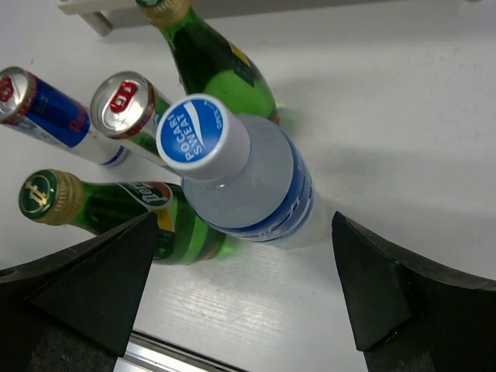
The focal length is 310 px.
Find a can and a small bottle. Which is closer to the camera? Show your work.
Can: at (35, 108), depth ≈ 25.9 cm
Small bottle: at (249, 186), depth ≈ 12.1 cm
Depths: 12.1 < 25.9
Closer to the camera: small bottle
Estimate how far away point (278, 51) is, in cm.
34.7
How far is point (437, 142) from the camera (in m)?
0.276
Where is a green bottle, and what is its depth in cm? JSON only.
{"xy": [56, 198], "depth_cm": 14.4}
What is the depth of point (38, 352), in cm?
7.3
